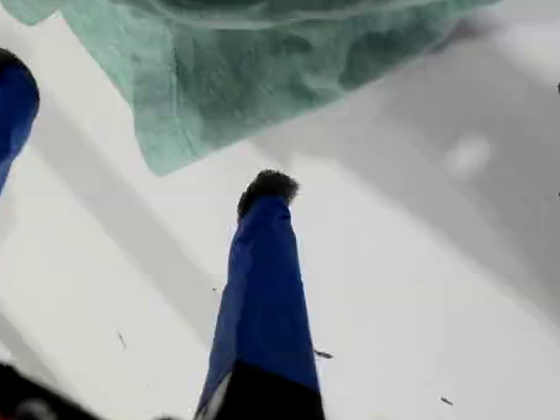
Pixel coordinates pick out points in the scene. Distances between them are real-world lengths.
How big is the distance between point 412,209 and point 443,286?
2.6 centimetres

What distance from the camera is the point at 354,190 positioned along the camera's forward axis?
0.548ft

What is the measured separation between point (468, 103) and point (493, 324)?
2.58 inches

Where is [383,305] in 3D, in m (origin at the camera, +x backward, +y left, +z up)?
(-0.184, -0.031, -0.029)

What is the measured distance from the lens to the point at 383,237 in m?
0.171

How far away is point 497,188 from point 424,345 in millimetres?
60

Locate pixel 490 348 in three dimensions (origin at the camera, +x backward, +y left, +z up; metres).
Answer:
(-0.176, -0.060, -0.040)

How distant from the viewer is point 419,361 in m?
0.190

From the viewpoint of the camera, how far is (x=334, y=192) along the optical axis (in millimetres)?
170

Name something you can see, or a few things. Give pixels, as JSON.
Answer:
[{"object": "tshirt", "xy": [259, 50]}]

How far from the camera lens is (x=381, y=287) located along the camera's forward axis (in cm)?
18.1

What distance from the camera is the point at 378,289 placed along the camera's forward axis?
18.1 cm

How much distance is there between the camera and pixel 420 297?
0.177 m

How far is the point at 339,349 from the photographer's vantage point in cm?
20.2
